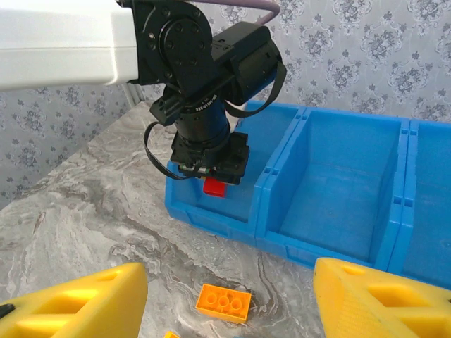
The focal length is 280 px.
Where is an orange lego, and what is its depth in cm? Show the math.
Pixel: (226, 304)
Edge pixels: (199, 298), (248, 309)
Size in the image = √((248 − 199)² + (309 − 298)²) = 50 px
Actual size ≈ 6.2 cm
Depth = focal length × actual size ÷ size in the image = 280 × 6.2 ÷ 50 = 34.7 cm
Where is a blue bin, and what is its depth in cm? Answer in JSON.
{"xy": [332, 193], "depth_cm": 45.8}
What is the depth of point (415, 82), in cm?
50.7
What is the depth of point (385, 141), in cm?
42.7
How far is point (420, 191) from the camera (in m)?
0.43
